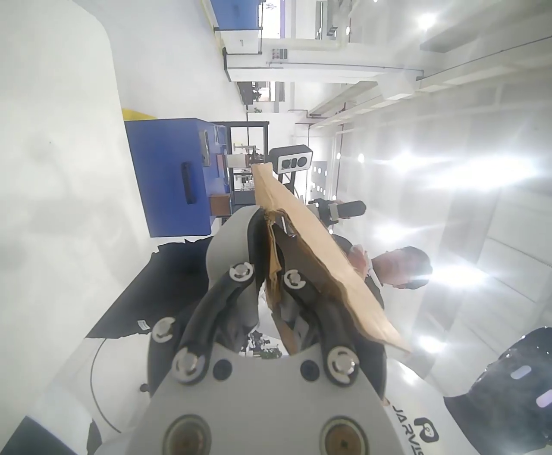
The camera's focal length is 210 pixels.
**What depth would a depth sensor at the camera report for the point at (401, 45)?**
roughly 442 centimeters

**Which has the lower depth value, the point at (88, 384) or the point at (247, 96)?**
the point at (88, 384)

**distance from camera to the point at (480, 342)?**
roughly 368 centimeters

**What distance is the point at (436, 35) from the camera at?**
roughly 365 centimeters

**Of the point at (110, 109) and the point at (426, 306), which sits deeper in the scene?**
the point at (426, 306)

